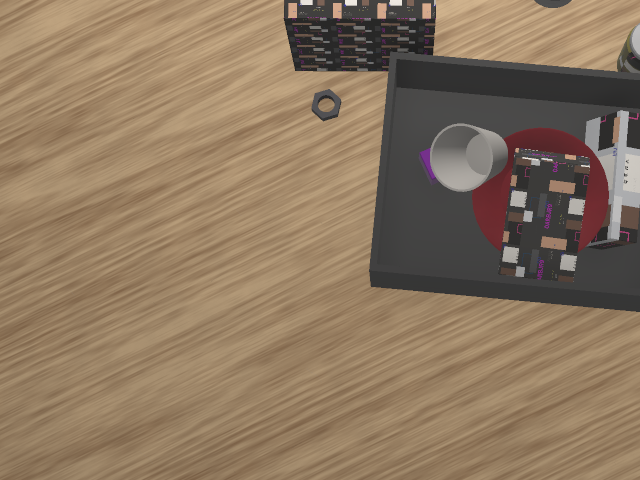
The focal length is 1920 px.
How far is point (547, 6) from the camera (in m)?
2.768
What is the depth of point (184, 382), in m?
2.712
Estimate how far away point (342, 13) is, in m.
2.489
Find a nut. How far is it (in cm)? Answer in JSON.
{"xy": [322, 96], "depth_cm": 274.9}
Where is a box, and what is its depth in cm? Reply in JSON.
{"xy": [621, 175], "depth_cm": 262.8}
